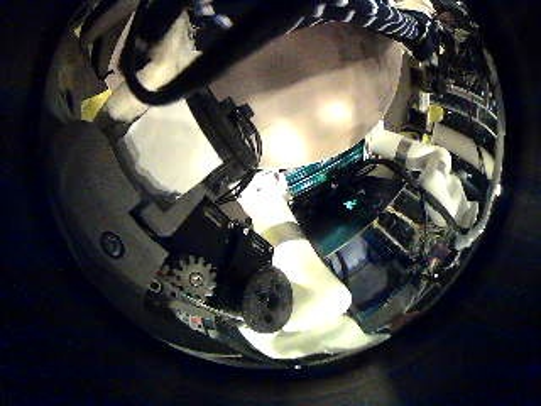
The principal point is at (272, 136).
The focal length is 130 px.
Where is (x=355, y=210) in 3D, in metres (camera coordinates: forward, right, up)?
(0.306, 0.251, -0.221)

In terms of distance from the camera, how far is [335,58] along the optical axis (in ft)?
0.710

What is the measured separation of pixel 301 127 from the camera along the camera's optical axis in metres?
0.239

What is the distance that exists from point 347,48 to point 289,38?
0.141 metres

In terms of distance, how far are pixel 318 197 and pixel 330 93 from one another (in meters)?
0.349

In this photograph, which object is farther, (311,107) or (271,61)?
(311,107)

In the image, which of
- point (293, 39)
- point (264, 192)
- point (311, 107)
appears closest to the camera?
point (293, 39)

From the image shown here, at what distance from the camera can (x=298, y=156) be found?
258 mm

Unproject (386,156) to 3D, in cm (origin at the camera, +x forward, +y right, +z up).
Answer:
(35.0, 39.9, -6.8)

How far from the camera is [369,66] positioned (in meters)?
0.250

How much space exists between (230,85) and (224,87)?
0.010 meters

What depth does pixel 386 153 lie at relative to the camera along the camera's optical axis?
34.5 cm

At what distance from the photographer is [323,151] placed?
0.276 meters

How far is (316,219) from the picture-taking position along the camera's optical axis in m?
0.355

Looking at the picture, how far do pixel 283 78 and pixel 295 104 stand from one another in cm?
4.9

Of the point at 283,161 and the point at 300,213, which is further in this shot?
the point at 300,213

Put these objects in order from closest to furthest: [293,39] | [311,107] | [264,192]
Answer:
1. [293,39]
2. [311,107]
3. [264,192]

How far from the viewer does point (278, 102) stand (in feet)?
0.690

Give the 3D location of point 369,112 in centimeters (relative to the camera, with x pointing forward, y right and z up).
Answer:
(29.2, 26.4, 6.7)

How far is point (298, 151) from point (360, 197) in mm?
308

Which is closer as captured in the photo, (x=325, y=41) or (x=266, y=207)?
(x=325, y=41)

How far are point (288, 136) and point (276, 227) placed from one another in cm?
17.3

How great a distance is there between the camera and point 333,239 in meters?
0.247
